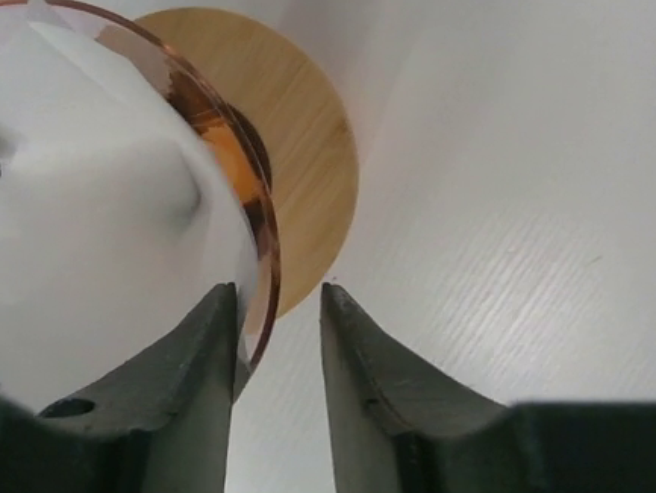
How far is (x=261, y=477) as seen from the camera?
1.246ft

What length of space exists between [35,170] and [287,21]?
0.209 m

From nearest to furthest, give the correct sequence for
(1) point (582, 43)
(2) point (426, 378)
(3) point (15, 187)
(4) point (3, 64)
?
(2) point (426, 378), (4) point (3, 64), (3) point (15, 187), (1) point (582, 43)

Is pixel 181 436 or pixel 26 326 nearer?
pixel 181 436

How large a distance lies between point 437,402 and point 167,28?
0.605ft

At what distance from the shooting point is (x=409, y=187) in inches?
13.50

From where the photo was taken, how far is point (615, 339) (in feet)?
1.118

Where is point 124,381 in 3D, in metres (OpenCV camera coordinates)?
(-0.030, 0.020, 0.084)

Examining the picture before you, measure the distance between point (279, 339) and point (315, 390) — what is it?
0.039m

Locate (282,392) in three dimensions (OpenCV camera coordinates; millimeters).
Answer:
(-30, 91, 369)

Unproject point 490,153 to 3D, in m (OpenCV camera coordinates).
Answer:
(0.089, -0.052, 0.335)

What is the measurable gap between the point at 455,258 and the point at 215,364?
262mm

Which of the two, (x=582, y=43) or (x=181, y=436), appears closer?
(x=181, y=436)

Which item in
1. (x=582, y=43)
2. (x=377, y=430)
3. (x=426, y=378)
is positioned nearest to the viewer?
(x=377, y=430)

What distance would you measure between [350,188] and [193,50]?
0.078m

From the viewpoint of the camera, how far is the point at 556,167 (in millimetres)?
331

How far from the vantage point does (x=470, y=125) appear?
0.334m

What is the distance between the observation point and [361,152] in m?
0.343

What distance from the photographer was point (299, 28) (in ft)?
1.106

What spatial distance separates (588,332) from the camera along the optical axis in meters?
0.342

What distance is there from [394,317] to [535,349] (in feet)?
0.268

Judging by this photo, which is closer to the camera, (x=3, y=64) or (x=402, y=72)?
(x=3, y=64)

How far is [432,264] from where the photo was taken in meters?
0.348
